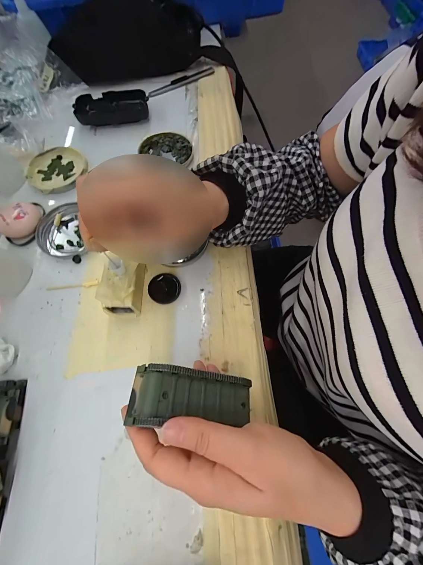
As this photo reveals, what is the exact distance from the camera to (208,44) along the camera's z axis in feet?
1.441

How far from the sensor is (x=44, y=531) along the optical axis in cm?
19.9

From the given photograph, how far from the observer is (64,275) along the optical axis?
286 millimetres

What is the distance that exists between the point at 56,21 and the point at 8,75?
0.127 metres

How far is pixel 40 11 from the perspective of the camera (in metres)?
0.404

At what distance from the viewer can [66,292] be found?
0.905 feet

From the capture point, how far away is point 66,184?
337 mm

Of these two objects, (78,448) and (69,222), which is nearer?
(78,448)

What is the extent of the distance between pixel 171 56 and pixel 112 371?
0.507 m

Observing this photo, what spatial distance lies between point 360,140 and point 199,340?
0.854 feet

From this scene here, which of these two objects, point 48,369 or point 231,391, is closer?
point 231,391

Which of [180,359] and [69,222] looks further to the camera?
[69,222]

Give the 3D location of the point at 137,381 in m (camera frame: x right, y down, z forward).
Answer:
(-0.059, 0.079, 0.192)

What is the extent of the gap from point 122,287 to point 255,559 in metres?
0.246

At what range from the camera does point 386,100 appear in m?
0.205

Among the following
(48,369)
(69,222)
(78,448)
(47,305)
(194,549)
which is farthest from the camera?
(69,222)

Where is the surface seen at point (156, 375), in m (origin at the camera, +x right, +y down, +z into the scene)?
(-0.044, 0.073, 0.190)

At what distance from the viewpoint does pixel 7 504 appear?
8.06 inches

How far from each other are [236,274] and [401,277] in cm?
15.5

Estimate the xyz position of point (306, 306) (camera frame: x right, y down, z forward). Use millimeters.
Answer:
(114, 29, 292)

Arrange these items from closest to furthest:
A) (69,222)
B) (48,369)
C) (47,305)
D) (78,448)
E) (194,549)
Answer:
(194,549), (78,448), (48,369), (47,305), (69,222)

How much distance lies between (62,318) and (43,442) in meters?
0.116

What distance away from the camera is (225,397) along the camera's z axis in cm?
20.1
